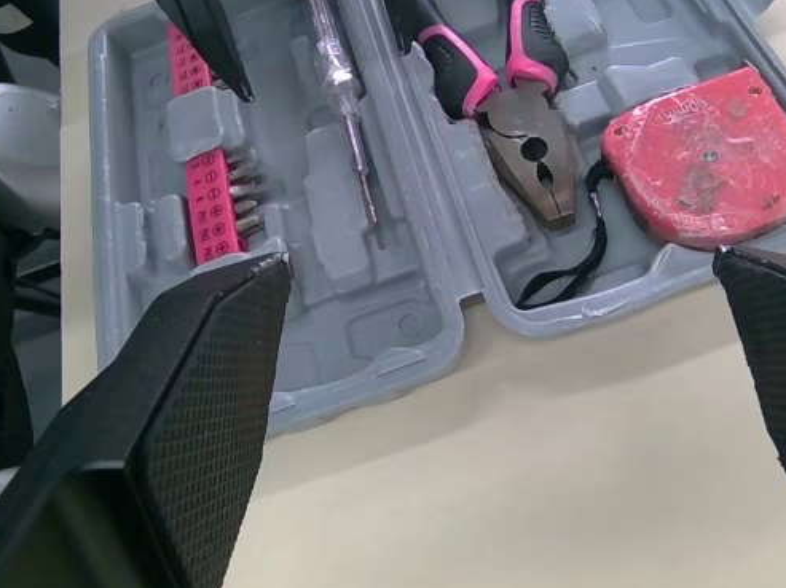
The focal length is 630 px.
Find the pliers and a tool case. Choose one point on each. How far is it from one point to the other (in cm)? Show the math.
Pliers: at (528, 141), depth ≈ 21.3 cm
Tool case: at (372, 332), depth ≈ 21.0 cm
Offset across the image ≈ 8.3 cm
Depth offset = 21.3 − 21.0 = 0.3 cm
Straight-line distance = √(offset across the image² + depth offset²) = √(8.3² + 0.3²) = 8.3 cm
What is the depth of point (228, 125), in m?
0.239
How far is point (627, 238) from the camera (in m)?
0.206
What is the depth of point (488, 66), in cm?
23.0
